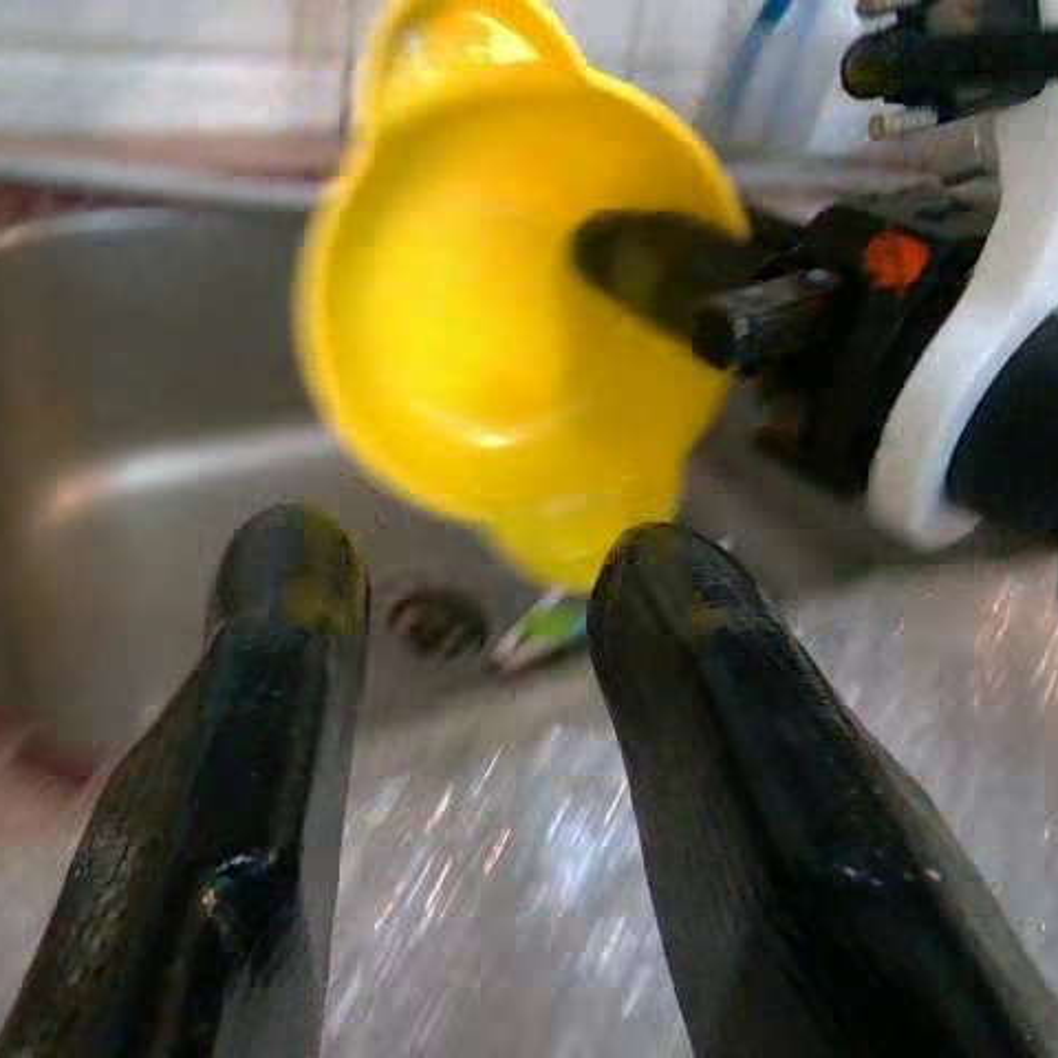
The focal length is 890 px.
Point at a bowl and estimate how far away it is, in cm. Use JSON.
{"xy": [474, 331], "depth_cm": 24.4}
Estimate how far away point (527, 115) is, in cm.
20.3
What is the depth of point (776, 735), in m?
0.064
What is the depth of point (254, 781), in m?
0.061
